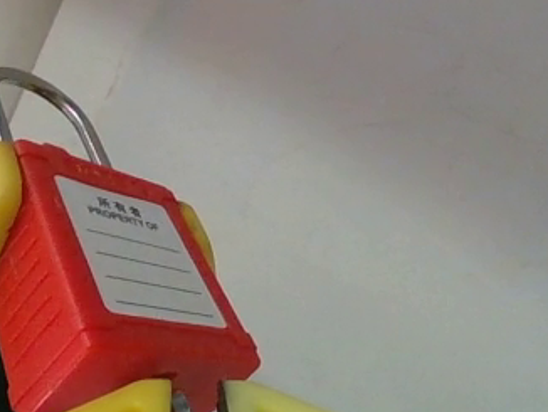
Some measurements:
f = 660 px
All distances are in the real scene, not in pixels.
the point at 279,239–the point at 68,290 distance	0.231m
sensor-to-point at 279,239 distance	0.320m
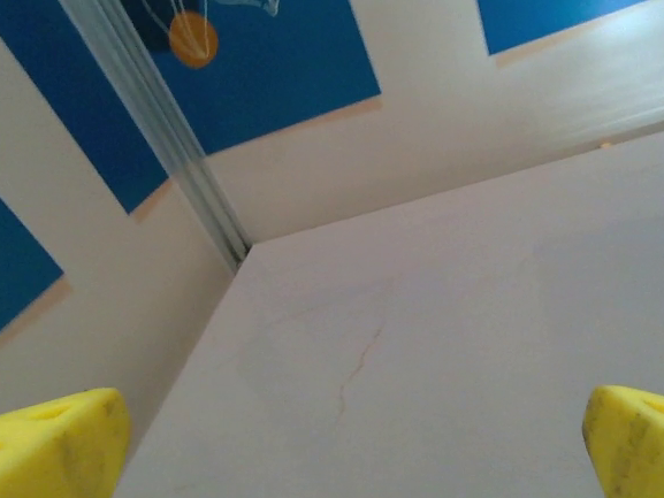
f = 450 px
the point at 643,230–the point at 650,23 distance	0.246m
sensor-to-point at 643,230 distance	0.343m
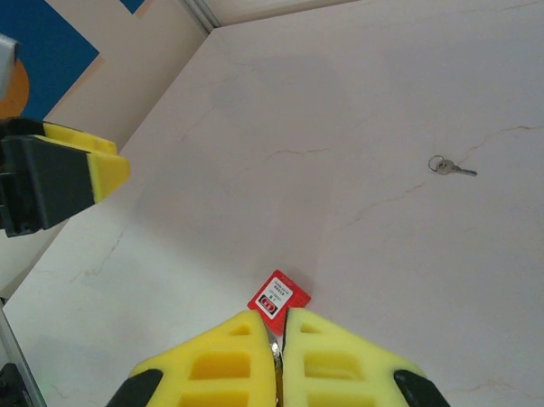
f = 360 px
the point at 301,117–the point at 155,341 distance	0.324m
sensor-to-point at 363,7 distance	0.531m
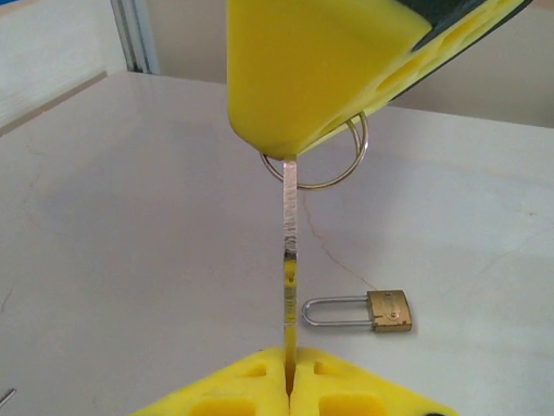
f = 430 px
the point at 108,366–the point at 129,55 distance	0.596m
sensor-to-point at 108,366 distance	0.274m
